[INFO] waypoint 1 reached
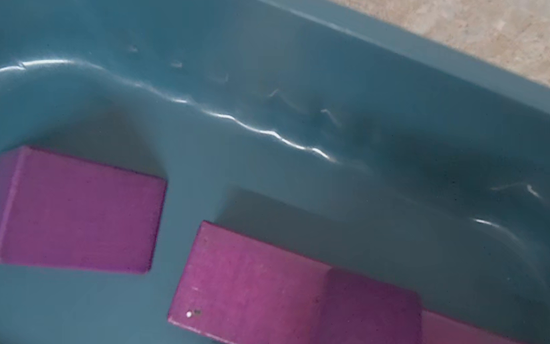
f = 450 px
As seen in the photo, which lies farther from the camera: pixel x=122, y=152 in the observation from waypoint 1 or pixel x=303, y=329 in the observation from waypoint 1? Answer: pixel x=122, y=152 in the observation from waypoint 1
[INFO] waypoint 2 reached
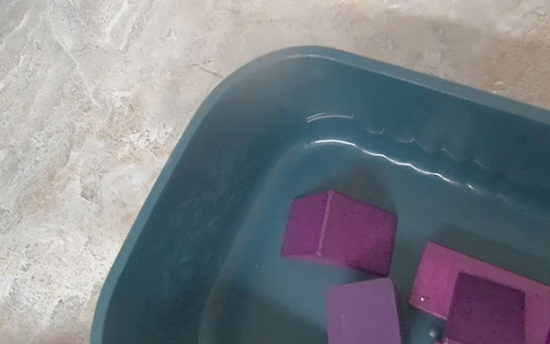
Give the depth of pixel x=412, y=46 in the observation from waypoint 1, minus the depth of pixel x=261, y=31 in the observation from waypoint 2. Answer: -20 centimetres
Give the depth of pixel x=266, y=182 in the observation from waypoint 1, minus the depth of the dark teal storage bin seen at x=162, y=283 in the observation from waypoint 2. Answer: -7 centimetres
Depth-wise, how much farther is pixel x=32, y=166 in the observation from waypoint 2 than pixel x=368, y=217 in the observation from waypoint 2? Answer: 11 centimetres
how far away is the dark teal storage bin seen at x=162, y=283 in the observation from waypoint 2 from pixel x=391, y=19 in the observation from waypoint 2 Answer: 19 centimetres
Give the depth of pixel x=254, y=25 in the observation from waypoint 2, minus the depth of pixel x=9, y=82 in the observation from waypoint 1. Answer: 13 centimetres
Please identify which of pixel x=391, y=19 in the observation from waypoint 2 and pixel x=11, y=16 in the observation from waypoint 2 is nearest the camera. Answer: pixel x=391, y=19 in the observation from waypoint 2
